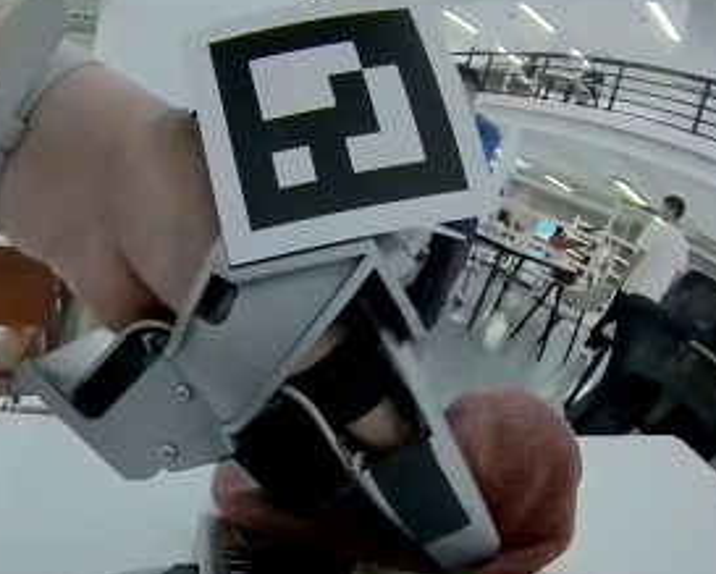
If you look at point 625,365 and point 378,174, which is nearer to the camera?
point 378,174

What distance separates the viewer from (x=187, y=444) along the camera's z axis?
113 mm

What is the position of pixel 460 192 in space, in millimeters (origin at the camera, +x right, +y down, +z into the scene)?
(28, -26, 114)

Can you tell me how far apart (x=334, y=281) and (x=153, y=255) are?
0.180 feet

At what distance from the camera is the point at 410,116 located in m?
0.113

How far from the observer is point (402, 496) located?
12.1cm

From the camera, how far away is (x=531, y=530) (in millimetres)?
141

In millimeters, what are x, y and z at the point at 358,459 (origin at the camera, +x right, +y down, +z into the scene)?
(2, 54, 119)

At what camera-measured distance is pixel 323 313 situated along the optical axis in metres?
0.109

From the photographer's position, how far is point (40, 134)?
10.7 cm

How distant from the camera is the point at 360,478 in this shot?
0.387 ft

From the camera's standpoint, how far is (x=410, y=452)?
11.9cm

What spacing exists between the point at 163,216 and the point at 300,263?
0.044 m

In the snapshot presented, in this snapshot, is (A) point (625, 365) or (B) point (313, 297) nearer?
(B) point (313, 297)

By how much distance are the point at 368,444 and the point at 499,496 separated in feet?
0.215

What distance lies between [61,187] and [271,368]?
3.63 inches

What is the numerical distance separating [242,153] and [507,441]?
140mm

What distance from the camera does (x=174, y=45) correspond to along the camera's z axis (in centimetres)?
337.4

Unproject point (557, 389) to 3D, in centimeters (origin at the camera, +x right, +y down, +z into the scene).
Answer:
(138.4, 64.1, 264.6)

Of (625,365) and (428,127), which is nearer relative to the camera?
(428,127)

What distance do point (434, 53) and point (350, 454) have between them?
0.121 metres
